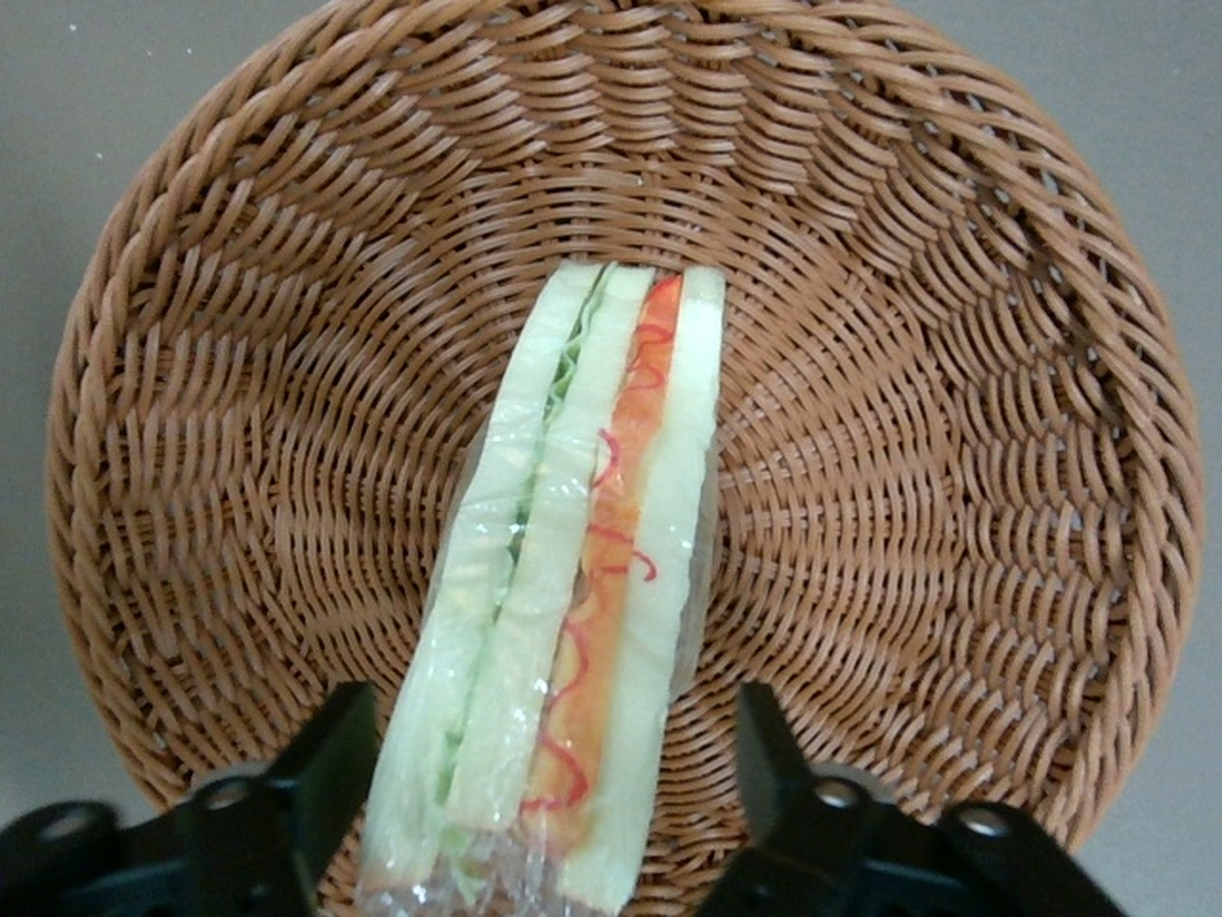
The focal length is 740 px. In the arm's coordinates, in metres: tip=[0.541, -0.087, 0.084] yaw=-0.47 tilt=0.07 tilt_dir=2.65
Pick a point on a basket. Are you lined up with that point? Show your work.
Basket: at (961, 472)
Spot straight below the gripper: (561, 705)
Offset right in the picture ≈ 0.112 m
Offset up in the picture ≈ 0.040 m
Picture right, in the arm's axes = (cos(yaw), sin(yaw)) = (cos(-0.47), sin(-0.47)) = (0.892, -0.453)
Picture up, in the arm's axes = (-sin(yaw), cos(yaw)) = (0.453, 0.892)
Move = offset right · picture right + offset up · picture up = 0.112 · (0.892, -0.453) + 0.040 · (0.453, 0.892) = (0.118, -0.015) m
Goal = tip + move = (0.541, -0.087) + (0.118, -0.015) = (0.659, -0.102) m
Length of the move = √(0.118² + (-0.015)²) = 0.119 m
Lined up (within 0.02 m)? 0.119 ≥ 0.02, so no
